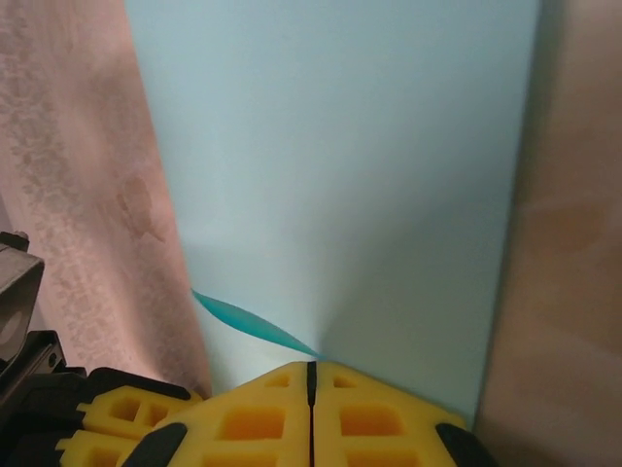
**Question:** Which lies at a shorter distance from the camera: the point at 363,27 or the point at 250,331? Reply in plain English.
**Answer:** Going with the point at 363,27.

**Question:** I'd like the distance from the camera to the point at 238,153. Reply in plain English.
**Answer:** Its depth is about 0.096 m.

**Question:** Measure how far the point at 529,55 and the point at 363,27 are from each other. Reply in plain English.
**Answer:** 0.026 m or so.

**Question:** Tell me how far into the scene the point at 233,46 sits, measured from the camera. Reply in plain English.
**Answer:** Roughly 0.086 m from the viewpoint.

